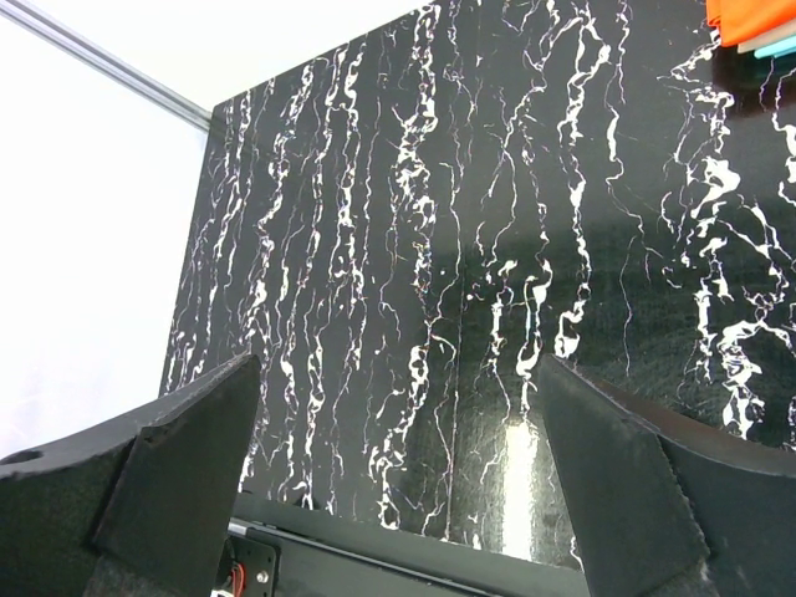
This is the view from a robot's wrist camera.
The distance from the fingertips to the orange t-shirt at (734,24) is 44cm.
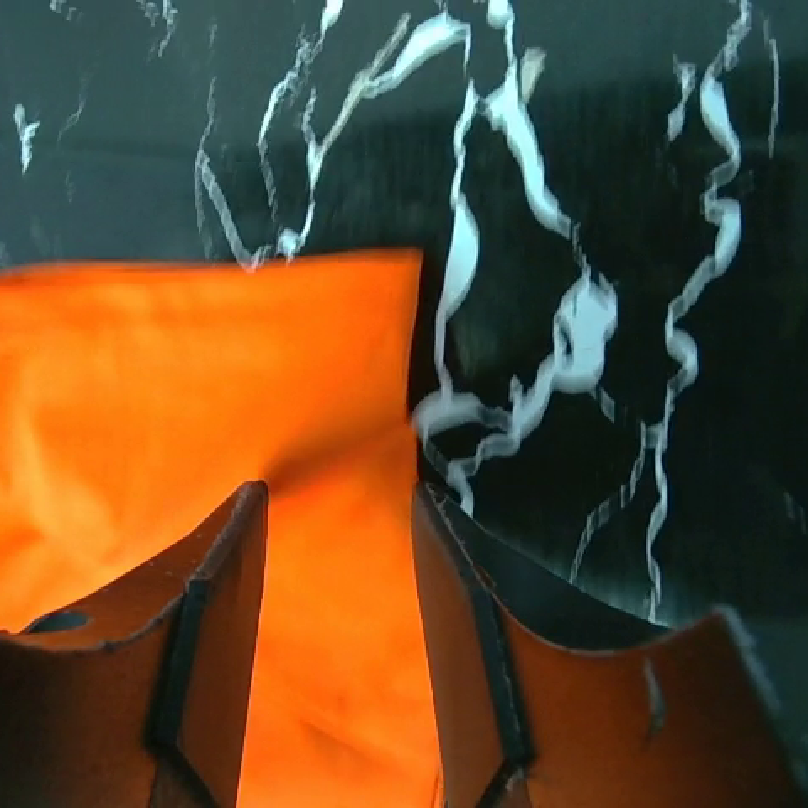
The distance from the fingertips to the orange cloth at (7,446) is 11cm.
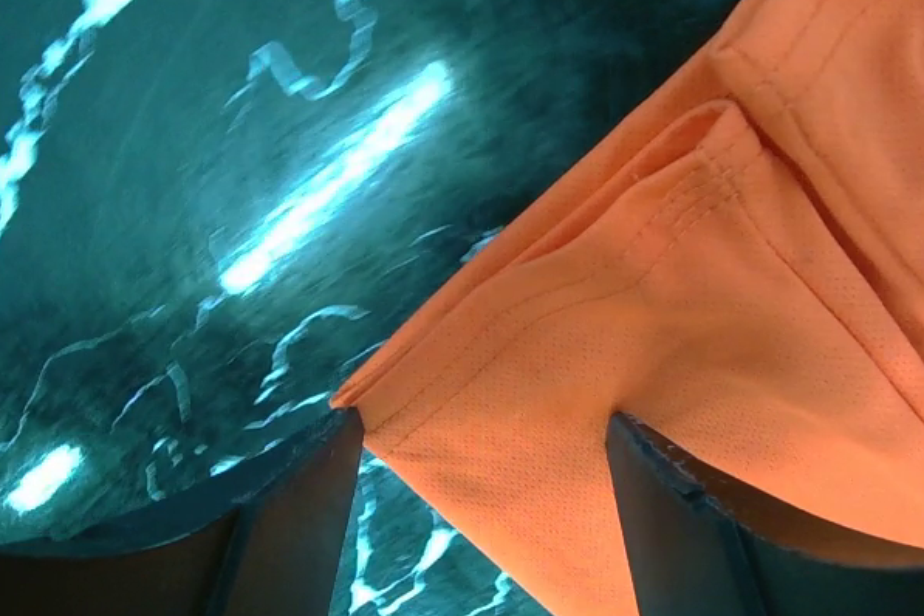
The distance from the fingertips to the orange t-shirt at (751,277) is 7cm.
